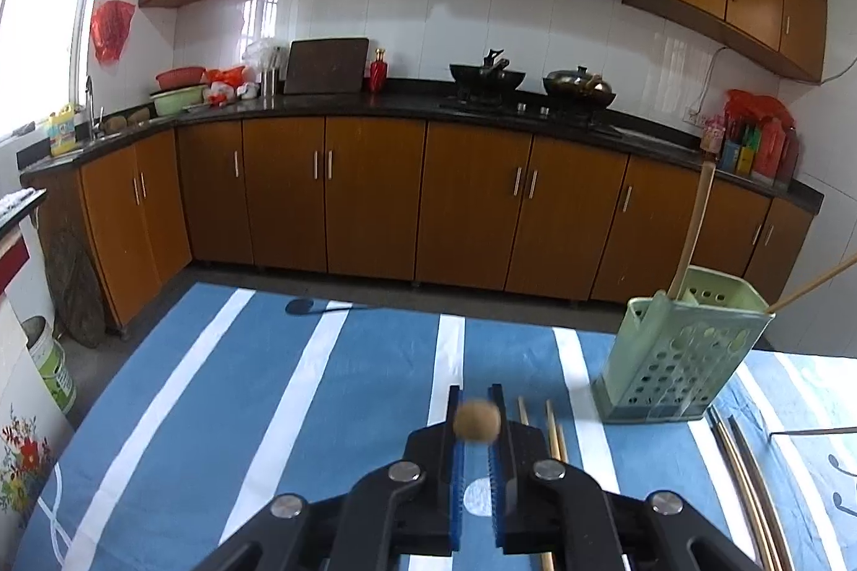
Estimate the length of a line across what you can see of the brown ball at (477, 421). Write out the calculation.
True size: about 1.2 cm
Endpoints: (454, 420), (501, 423)
Size in the image = sqrt((501 - 454)^2 + (423 - 420)^2) = 47 px
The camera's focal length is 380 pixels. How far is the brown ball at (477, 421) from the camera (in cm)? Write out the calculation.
Distance = focal length * true size / size in the image = 380 * 1.2 / 47 = 9.7 cm
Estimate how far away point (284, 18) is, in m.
1.403
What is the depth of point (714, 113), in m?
1.660
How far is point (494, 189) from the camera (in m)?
1.397
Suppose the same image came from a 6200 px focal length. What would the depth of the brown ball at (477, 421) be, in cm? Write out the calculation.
Distance = focal length * true size / size in the image = 6200 * 1.2 / 47 = 158.3 cm
